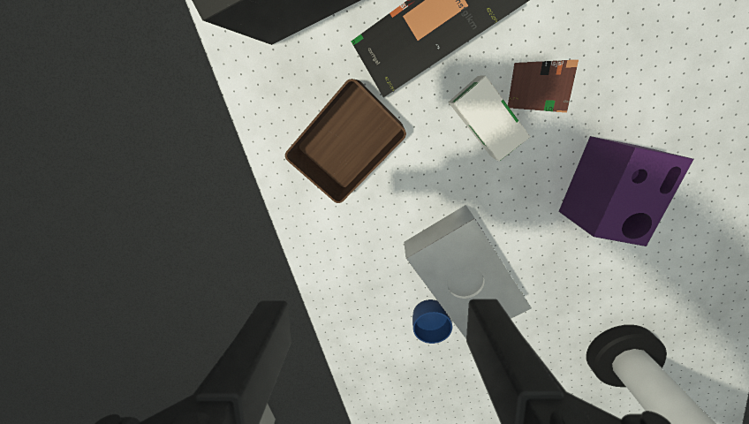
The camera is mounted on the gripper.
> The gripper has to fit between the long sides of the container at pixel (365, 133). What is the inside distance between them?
0.067 m
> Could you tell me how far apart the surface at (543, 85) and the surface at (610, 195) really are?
0.117 m
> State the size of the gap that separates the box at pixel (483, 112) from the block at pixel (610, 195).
0.072 m
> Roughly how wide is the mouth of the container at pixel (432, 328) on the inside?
0.045 m
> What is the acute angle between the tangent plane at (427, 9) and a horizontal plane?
24°
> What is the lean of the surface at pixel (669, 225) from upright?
90°
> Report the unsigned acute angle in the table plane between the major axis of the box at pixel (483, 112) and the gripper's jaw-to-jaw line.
49°
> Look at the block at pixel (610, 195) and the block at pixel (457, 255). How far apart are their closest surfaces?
0.082 m
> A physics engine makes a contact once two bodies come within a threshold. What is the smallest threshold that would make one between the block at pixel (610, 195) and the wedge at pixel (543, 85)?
0.063 m
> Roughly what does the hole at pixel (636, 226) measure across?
0.026 m
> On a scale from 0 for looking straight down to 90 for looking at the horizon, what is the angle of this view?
21°
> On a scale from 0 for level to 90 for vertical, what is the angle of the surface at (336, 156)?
0°
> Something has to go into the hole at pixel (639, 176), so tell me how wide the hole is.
0.013 m
